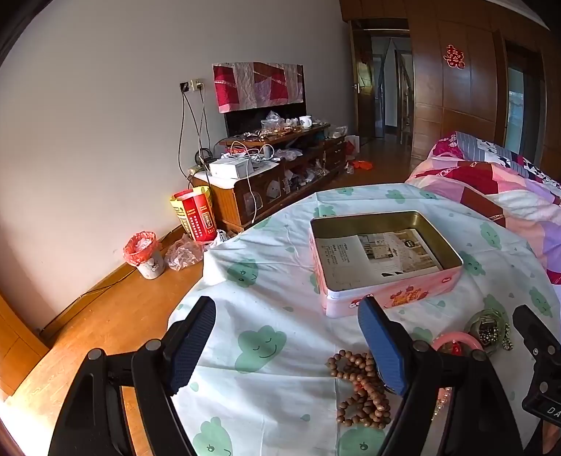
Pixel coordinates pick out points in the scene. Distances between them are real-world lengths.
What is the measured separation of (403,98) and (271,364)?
4.897 metres

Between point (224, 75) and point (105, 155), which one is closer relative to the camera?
point (105, 155)

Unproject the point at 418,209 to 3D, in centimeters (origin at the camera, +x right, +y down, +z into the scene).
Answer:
(29.2, -4.3, 41.1)

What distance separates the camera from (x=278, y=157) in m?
1.429

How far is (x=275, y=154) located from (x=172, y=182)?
719 millimetres

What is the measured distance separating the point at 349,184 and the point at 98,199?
1.984m

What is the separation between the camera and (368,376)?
16.1 centimetres

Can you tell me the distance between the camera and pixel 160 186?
4.263 feet

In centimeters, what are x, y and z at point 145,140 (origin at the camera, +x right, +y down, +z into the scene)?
(-82.2, -54.1, 112.2)

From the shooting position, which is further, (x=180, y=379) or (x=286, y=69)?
(x=286, y=69)

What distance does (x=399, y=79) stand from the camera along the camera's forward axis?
132.07 inches

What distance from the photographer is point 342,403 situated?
147 mm

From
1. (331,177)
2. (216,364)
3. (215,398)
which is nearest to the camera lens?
(215,398)

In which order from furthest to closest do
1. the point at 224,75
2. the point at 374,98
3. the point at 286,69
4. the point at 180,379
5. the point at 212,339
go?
the point at 374,98 > the point at 286,69 > the point at 224,75 > the point at 212,339 > the point at 180,379

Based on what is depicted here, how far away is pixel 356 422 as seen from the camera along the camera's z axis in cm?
12.6

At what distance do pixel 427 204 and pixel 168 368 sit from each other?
0.521 meters

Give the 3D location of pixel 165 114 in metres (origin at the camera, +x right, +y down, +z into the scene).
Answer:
(-0.722, -0.725, 1.153)

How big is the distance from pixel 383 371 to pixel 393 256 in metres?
0.282

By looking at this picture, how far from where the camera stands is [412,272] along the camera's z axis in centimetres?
27.9

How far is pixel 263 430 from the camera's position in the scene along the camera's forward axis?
0.435 ft

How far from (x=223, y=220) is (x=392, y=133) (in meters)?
4.427

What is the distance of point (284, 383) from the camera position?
0.174 metres
